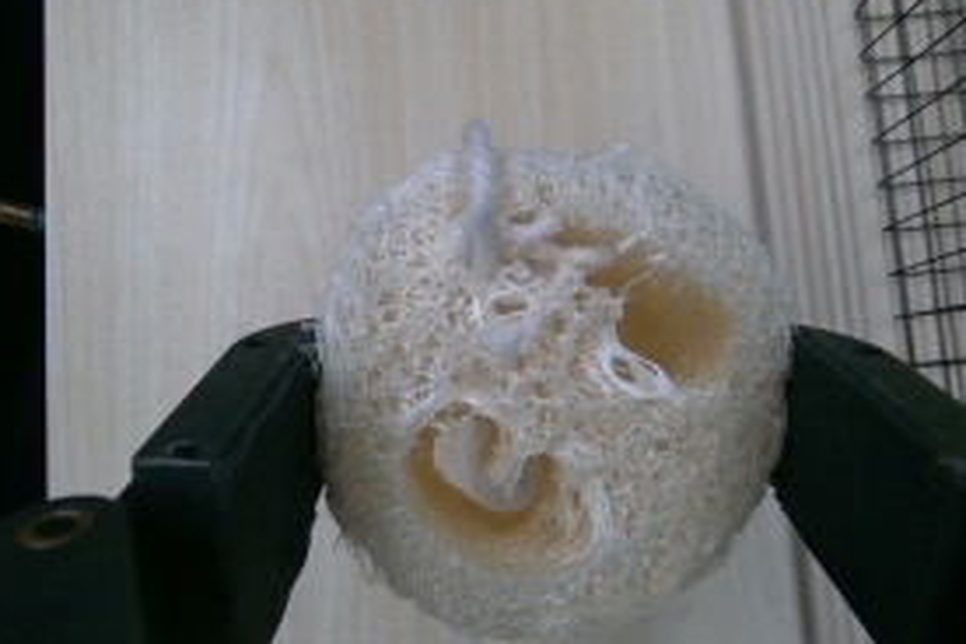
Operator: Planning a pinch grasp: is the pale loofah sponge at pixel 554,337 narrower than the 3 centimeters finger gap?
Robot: nope
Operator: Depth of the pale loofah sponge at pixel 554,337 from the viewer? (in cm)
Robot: 8.5 centimeters or so.
